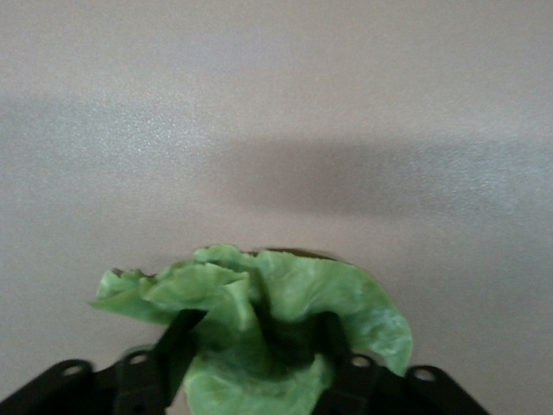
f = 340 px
<question>What distance is the leaf located at <294, 289> from the camera at, in mm?</question>
<answer>138</answer>
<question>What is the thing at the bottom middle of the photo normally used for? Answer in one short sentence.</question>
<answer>It is normally eaten, often in salads or sandwiches.</answer>
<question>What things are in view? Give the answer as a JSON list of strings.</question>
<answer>["green lettuce leaf", "black gripper fingers", "plain greyish surface"]</answer>
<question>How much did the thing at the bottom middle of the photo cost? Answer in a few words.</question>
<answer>Can't tell from the photo.</answer>
